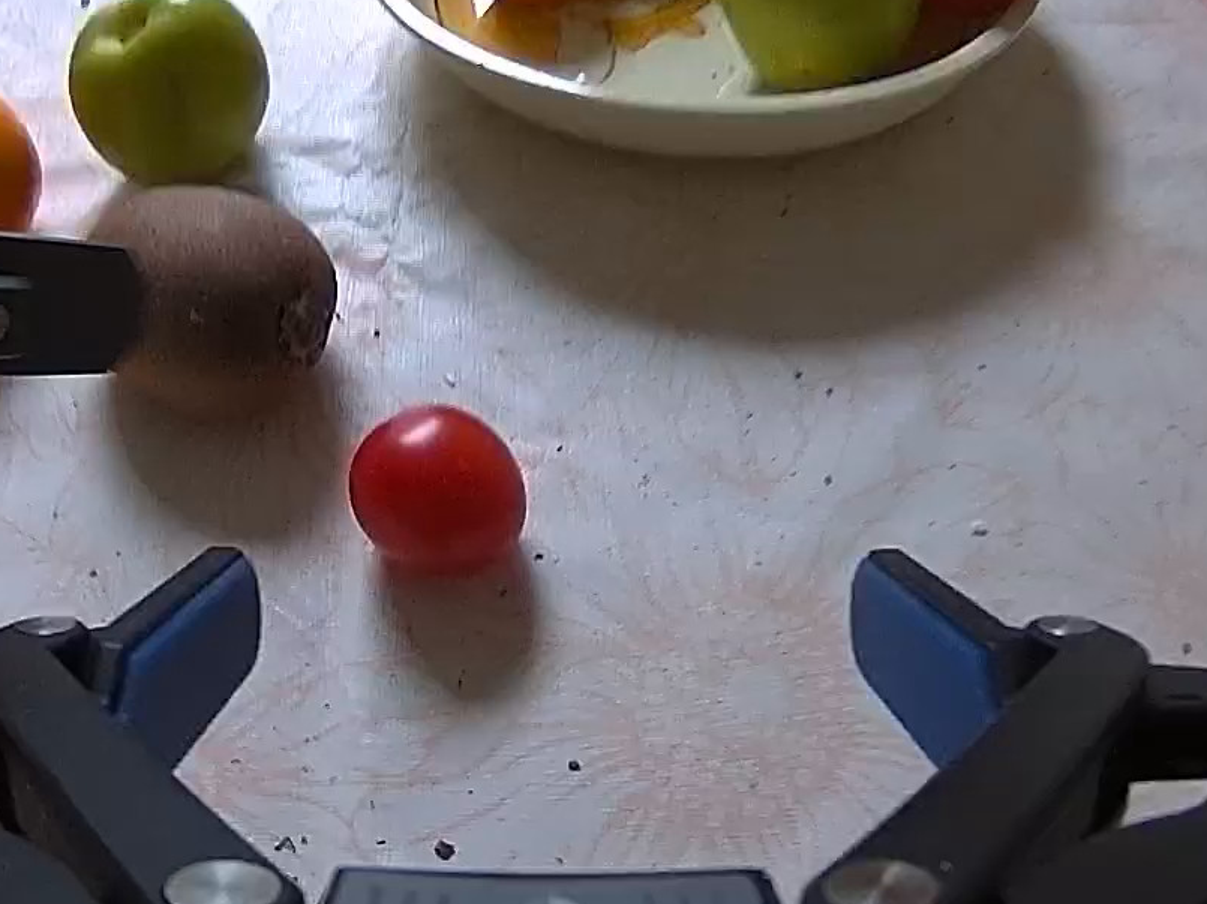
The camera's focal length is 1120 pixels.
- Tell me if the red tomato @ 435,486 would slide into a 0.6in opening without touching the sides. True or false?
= False
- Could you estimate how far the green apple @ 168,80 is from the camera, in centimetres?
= 26.2
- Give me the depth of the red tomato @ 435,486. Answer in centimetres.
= 20.0
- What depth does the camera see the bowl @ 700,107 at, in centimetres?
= 24.3
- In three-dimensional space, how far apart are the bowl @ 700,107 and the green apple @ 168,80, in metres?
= 0.129
